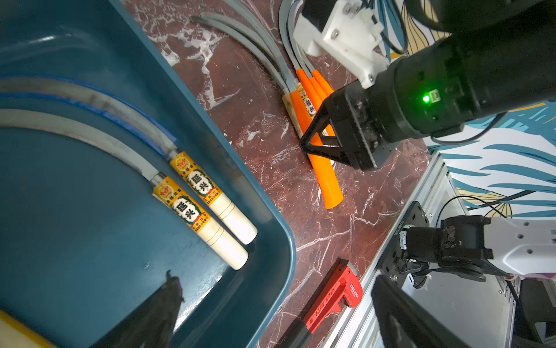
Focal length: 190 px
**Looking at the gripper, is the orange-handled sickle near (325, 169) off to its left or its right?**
Right.

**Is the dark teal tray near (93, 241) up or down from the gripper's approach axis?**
Down.

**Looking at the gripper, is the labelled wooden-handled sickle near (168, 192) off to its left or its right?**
Left.

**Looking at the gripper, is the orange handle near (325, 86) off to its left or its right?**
Right.

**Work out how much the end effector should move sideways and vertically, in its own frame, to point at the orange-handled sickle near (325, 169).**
0.066 meters right, 0.027 meters down.

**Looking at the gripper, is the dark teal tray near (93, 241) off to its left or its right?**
Left.

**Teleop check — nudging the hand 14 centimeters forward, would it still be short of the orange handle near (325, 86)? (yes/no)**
Yes.

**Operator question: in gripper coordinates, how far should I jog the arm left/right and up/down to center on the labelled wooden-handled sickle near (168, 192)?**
0.112 meters left, 0.020 meters down.

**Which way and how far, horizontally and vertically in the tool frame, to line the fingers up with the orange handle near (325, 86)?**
0.092 meters right, 0.060 meters up.

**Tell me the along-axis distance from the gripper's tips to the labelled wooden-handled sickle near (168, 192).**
Approx. 0.110 meters.

